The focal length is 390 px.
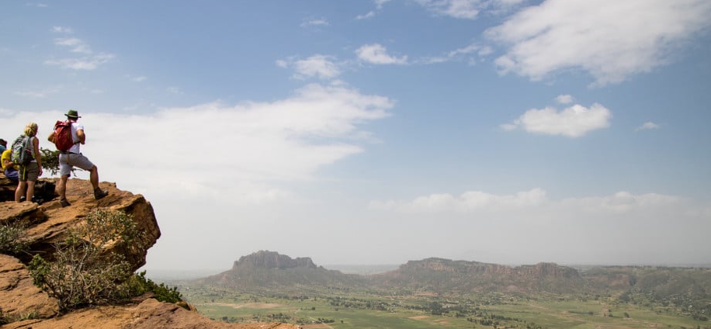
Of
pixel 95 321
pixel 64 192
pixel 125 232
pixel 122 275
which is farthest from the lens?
pixel 64 192

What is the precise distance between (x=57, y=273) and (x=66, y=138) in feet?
17.8

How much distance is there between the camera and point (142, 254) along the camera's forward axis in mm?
11664

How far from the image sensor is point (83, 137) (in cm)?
1152

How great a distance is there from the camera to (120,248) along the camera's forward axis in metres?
10.5

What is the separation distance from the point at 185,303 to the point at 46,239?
186 inches

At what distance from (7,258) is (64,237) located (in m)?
1.32

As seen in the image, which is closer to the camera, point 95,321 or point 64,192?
point 95,321

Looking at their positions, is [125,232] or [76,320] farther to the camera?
[125,232]

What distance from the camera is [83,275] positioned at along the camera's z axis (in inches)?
319

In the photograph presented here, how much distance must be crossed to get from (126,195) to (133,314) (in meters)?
6.55

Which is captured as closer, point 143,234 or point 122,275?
point 122,275

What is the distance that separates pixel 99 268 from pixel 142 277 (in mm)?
1822

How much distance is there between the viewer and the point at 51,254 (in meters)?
10.6

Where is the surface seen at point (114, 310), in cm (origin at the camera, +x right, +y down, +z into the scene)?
(-504, 299, 771)

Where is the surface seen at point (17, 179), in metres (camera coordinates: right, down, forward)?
(-12.95, 0.57, 13.97)

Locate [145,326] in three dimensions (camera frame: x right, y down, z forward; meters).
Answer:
(-3.87, 2.91, 6.81)

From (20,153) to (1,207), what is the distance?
1808 mm

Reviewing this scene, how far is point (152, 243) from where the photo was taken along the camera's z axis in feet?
40.8

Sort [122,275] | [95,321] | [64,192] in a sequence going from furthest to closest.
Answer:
[64,192] > [122,275] > [95,321]

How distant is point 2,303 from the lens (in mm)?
7881

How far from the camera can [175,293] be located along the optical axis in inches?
436

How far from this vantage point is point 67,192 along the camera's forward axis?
1477 centimetres
